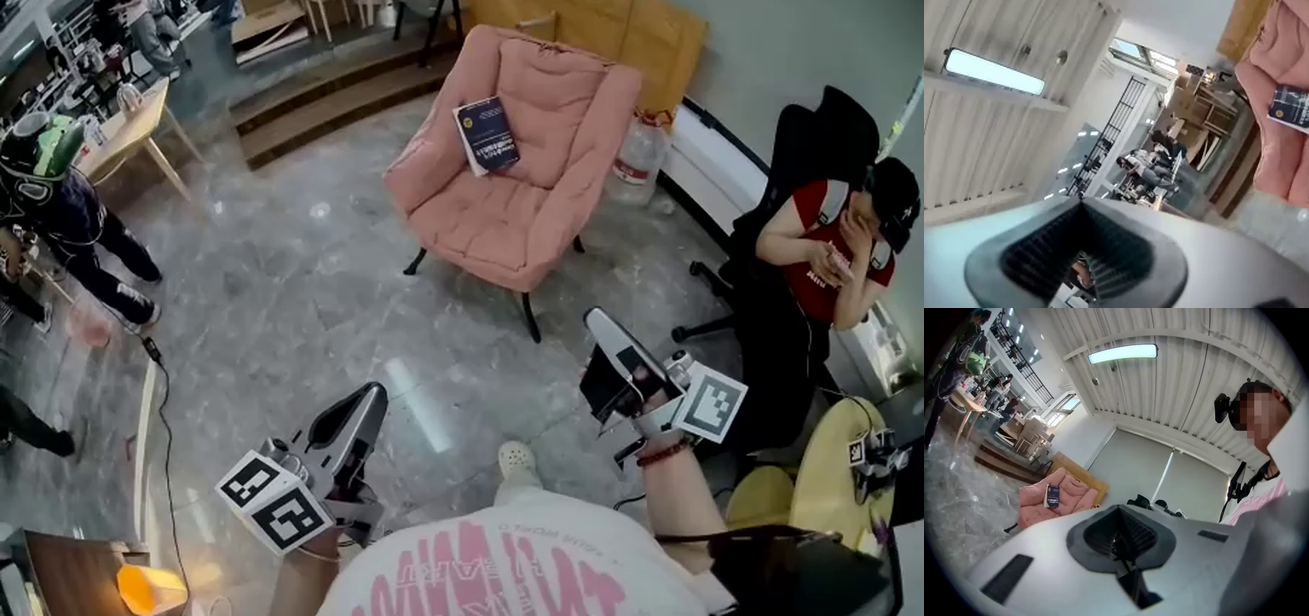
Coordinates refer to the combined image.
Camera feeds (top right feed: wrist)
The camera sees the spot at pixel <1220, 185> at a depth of 197 cm.
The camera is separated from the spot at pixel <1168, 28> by 210 cm.
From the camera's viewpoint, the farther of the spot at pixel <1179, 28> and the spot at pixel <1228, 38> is the spot at pixel <1179, 28>.
